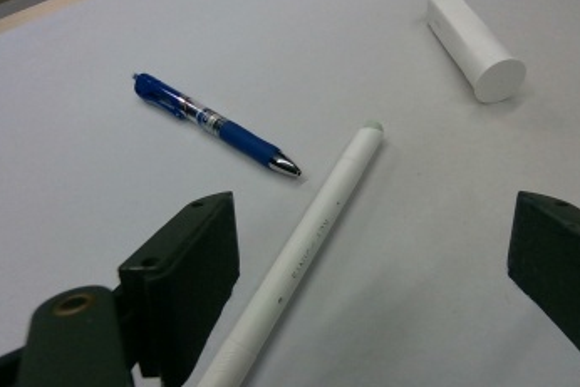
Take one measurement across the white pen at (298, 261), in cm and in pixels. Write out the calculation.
True span ≈ 1.2 cm
Opposite edges: (282, 251), (308, 267)
Span in the image = √((308 - 282)² + (267 - 251)²) = 31 px
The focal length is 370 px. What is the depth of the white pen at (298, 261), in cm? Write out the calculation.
Distance = focal length × true span / span in the image = 370 × 1.2 / 31 = 14.3 cm
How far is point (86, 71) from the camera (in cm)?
26.4
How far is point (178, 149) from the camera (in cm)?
20.5
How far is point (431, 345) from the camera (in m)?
0.13
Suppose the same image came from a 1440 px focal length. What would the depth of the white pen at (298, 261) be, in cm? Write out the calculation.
Distance = focal length × true span / span in the image = 1440 × 1.2 / 31 = 55.7 cm
